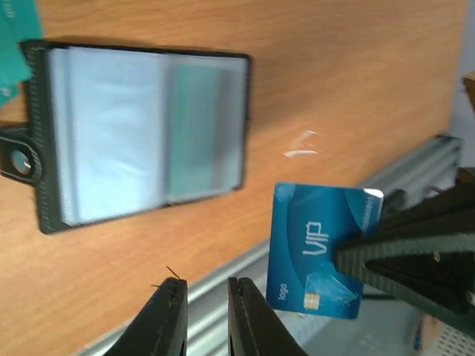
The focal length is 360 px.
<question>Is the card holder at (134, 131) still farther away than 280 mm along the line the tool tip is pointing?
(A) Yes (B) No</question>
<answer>(B) No</answer>
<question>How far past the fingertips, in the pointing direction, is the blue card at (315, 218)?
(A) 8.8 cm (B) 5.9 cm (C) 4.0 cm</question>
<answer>(A) 8.8 cm</answer>
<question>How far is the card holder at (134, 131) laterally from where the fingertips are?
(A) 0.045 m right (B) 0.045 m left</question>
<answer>(B) 0.045 m left</answer>
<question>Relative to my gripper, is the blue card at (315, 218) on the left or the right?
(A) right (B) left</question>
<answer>(A) right</answer>
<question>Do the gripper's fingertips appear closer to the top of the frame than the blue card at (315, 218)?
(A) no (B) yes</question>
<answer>(A) no</answer>
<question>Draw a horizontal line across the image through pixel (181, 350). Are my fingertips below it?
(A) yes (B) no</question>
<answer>(B) no</answer>
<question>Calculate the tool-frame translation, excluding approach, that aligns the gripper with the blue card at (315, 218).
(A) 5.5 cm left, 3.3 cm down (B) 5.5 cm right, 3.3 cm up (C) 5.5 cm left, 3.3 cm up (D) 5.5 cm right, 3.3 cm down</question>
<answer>(D) 5.5 cm right, 3.3 cm down</answer>
